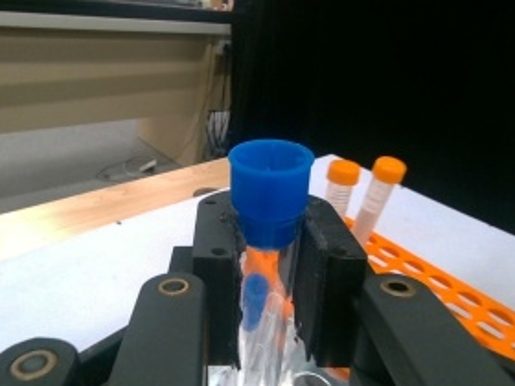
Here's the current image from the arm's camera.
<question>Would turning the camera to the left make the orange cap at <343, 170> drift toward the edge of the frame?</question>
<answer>yes</answer>
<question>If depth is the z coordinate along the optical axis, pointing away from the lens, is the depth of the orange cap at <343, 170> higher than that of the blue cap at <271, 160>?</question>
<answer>yes</answer>
